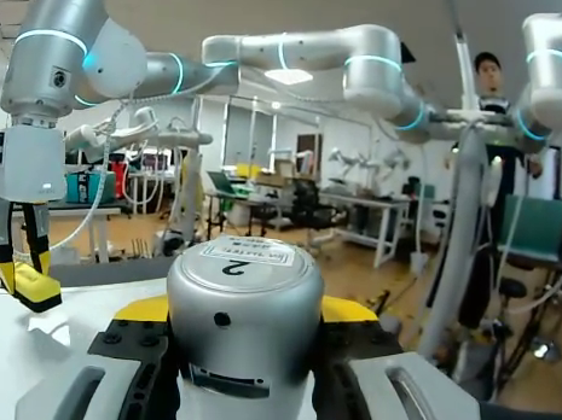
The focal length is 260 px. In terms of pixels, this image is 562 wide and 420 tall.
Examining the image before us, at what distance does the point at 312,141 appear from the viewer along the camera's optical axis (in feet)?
15.92

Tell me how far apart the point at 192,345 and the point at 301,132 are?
5.10 m

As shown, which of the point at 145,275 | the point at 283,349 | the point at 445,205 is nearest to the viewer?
the point at 283,349

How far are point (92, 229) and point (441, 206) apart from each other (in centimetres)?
468.1

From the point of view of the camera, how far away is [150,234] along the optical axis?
2.99 metres

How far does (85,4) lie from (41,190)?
0.689 ft

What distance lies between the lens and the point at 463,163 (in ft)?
2.21

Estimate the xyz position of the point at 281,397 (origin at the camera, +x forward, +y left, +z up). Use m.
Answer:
(0.073, -0.002, -0.066)

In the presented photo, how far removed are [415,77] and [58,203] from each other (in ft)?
14.19

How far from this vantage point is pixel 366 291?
213.3 centimetres

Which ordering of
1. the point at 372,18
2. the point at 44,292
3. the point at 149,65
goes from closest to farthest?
the point at 44,292 → the point at 149,65 → the point at 372,18

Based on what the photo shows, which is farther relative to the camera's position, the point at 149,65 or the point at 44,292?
the point at 149,65

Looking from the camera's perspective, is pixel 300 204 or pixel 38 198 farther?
pixel 300 204

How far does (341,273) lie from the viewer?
2546 mm

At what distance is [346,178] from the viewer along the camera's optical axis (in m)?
3.61

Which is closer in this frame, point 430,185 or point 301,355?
point 301,355

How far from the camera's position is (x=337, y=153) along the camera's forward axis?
339.0cm

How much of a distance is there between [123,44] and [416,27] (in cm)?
286.3

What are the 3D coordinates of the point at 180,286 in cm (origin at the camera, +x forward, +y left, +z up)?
(6.9, 2.9, -2.3)

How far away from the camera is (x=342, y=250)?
3.33m

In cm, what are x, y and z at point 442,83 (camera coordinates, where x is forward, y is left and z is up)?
(303.6, -259.0, 185.6)

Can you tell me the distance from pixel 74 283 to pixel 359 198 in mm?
3020

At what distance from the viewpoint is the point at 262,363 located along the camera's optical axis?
2.62 inches
